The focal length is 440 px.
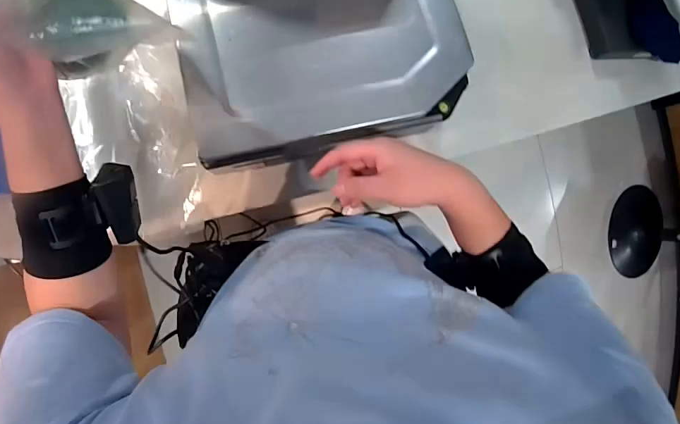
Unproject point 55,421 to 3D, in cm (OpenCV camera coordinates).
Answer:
(-15.9, 13.2, 19.6)

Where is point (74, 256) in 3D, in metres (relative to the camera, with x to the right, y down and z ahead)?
(-0.219, 0.041, 0.315)

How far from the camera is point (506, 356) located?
253 mm

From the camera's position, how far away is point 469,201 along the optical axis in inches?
16.37

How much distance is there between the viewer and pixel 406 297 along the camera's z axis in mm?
332

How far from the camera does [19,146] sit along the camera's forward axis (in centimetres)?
25.6

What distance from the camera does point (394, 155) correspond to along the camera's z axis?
0.42 m

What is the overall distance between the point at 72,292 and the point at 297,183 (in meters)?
0.38

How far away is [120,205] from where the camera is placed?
33.3 centimetres

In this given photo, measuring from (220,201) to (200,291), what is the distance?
14.7 cm

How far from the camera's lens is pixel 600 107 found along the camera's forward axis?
685mm

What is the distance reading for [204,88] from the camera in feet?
1.55

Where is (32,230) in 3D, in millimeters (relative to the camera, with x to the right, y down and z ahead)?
(-251, 20, 294)

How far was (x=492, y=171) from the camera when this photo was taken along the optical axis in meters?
1.44
